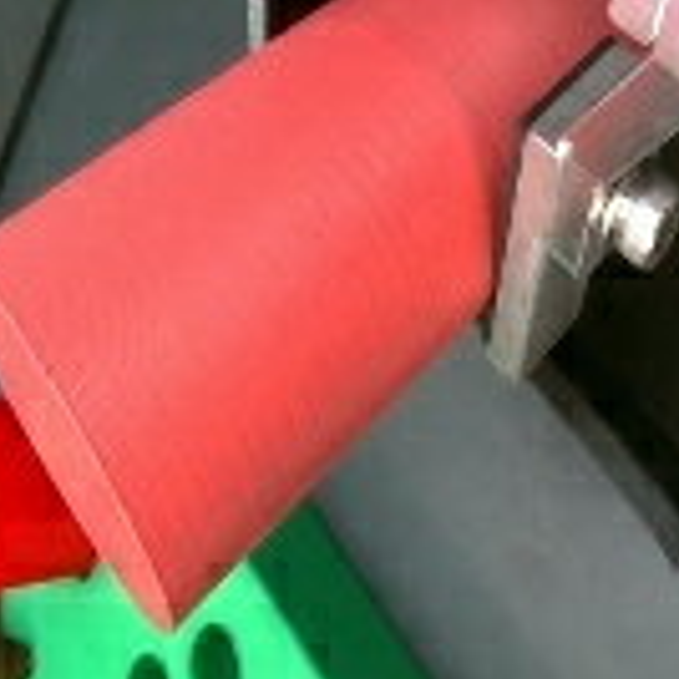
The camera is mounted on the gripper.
Is it the case that point x=564, y=58 lies farther from the camera than point x=103, y=93? True or false?
false
What distance separates point x=433, y=281 from the camera?
approx. 130 millimetres
What's the camera depth reading for point x=103, y=195?
approx. 115 millimetres
the depth at point x=463, y=316?
approx. 141 millimetres
What's the camera's distance to point x=362, y=235?
approx. 122 millimetres
Depth reading at point x=347, y=377?
approx. 121 millimetres
